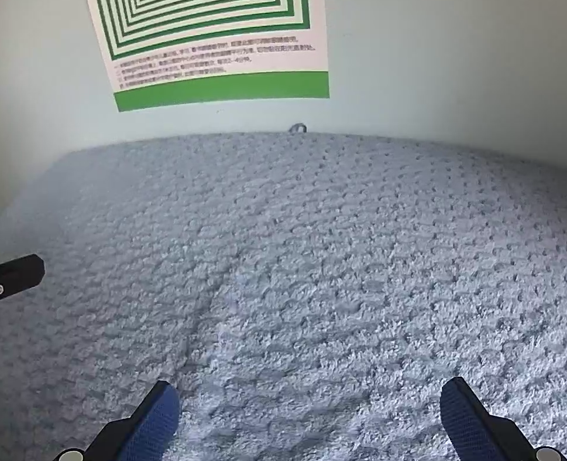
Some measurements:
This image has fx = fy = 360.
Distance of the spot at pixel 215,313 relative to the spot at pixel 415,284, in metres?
0.204
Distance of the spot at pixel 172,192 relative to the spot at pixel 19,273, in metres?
0.395
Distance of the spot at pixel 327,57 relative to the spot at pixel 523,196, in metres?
0.383
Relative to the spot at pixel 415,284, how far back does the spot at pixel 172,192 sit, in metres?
0.201
